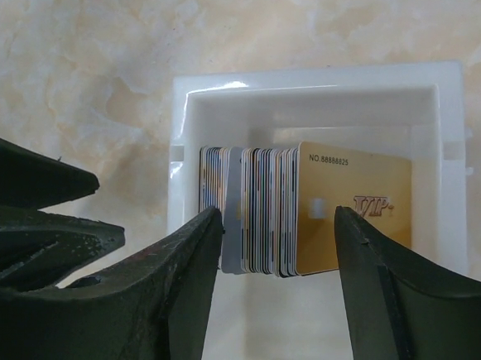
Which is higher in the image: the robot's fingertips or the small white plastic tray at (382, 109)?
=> In the image, the small white plastic tray at (382, 109) appears higher than the robot's fingertips.
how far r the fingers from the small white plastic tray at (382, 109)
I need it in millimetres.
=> 64 mm from the fingertips.
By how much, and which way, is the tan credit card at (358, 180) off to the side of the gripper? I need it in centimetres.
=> From here, 3.7 cm to the right.
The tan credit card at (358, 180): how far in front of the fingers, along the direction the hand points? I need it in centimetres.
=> 2.4 cm ahead.
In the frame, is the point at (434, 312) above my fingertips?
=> No.
